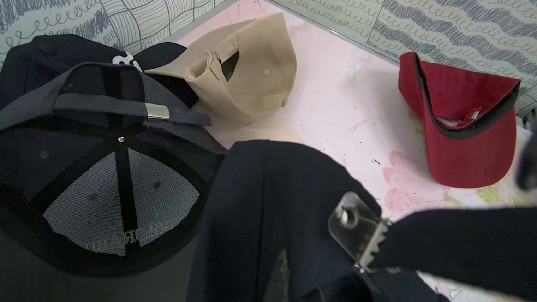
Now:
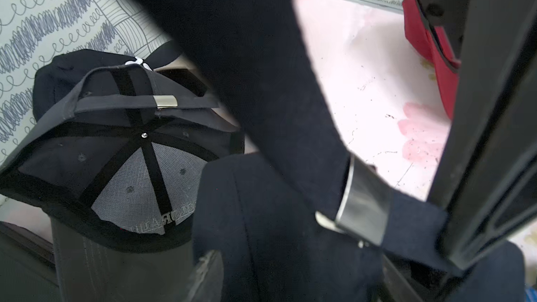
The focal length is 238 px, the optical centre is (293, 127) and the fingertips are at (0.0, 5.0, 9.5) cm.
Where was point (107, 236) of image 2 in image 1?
[57, 253]
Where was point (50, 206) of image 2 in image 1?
out of view
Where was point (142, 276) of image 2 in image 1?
out of view
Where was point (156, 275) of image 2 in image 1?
out of view
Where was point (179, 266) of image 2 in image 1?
[137, 297]
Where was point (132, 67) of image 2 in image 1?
[126, 67]
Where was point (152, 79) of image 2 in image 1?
[146, 85]
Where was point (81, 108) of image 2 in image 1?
[62, 105]
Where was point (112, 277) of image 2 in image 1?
out of view
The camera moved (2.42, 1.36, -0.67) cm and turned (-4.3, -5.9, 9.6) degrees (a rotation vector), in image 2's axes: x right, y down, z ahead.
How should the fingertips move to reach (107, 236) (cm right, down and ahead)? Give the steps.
In image 1: (57, 253)
Lens distortion: small, but non-square pixels can throw off triangulation
Estimated depth ~ 23.2 cm
Right of the camera ~ -18.1 cm
Down from the camera ~ 9.9 cm
From the fingertips = (right, down, depth) - fingertips = (-18.1, 9.9, 23.2) - (0.0, 5.0, 9.5) = (-18.1, 4.9, 13.7) cm
Would closing now pinch that exact spot? no
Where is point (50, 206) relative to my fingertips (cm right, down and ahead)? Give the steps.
In image 1: out of view, so can't triangulate
Estimated depth ~ 20.6 cm
Right of the camera ~ -21.1 cm
Down from the camera ~ 6.4 cm
From the fingertips = (right, down, depth) - fingertips = (-21.1, 6.4, 20.6) - (0.0, 5.0, 9.5) = (-21.1, 1.4, 11.1) cm
Would closing now pinch that exact spot? no
